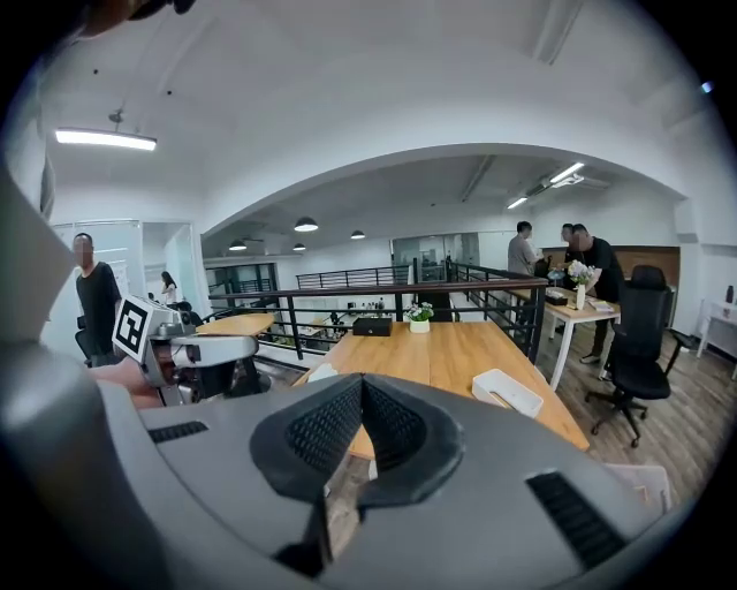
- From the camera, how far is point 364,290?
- around 163 centimetres
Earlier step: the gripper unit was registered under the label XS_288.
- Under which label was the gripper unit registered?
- The gripper unit was registered under the label XS_288.
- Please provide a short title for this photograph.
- Gripper View of an Upper-Level Office
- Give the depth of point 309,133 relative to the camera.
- around 149 centimetres
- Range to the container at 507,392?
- around 44 centimetres
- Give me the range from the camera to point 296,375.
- around 193 centimetres
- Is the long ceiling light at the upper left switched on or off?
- Switched on
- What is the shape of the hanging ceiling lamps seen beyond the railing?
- Dome-shaped
